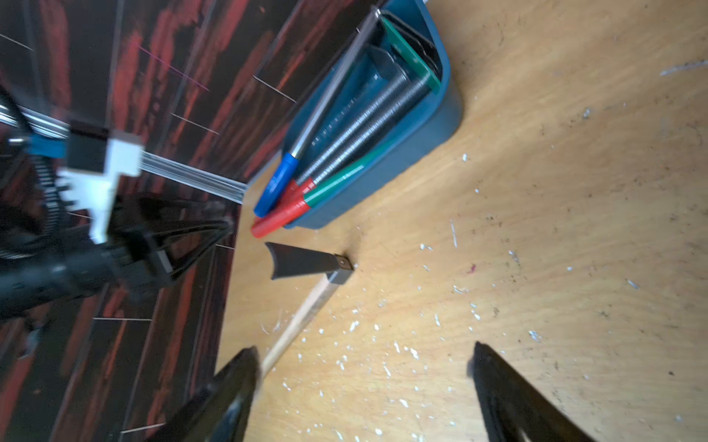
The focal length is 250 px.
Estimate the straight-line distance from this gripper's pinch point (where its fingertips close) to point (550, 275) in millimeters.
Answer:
197

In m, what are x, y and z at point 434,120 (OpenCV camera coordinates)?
(0.084, -0.101, 0.274)

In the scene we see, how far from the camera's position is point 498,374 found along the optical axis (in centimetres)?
8.0

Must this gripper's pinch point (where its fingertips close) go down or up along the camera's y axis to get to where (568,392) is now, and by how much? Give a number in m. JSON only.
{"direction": "down", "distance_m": 0.070}

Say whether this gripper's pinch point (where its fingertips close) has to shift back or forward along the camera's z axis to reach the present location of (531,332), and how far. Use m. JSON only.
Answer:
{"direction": "forward", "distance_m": 0.113}

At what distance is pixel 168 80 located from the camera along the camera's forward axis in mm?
563

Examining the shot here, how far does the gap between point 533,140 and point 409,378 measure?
266mm

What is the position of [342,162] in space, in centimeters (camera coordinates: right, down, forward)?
(-2.4, -8.2, 38.2)

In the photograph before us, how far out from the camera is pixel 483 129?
0.943 feet

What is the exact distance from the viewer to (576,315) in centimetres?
19.1

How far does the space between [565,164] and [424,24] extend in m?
0.23

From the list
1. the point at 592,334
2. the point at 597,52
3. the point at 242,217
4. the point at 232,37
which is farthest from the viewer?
the point at 242,217

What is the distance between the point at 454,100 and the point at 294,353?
441 millimetres

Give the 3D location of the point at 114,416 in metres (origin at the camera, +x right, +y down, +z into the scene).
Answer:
(-0.572, 0.431, 0.579)

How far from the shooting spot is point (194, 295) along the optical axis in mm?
764

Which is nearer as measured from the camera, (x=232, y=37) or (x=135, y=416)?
(x=232, y=37)

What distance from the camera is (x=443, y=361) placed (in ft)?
0.83

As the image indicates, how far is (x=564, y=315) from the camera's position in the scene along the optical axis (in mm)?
196

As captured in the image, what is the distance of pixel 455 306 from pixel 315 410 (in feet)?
0.87

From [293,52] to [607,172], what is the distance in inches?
22.09

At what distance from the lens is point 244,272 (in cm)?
69.8

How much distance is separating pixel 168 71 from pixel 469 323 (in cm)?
72.8

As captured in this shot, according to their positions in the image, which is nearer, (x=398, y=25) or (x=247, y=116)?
(x=398, y=25)

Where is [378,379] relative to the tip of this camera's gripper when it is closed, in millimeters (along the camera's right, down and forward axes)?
(23, 132, 206)

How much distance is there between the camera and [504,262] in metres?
0.24

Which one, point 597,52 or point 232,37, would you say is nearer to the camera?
point 597,52

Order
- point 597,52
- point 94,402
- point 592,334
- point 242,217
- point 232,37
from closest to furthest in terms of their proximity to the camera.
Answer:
point 592,334
point 597,52
point 232,37
point 94,402
point 242,217
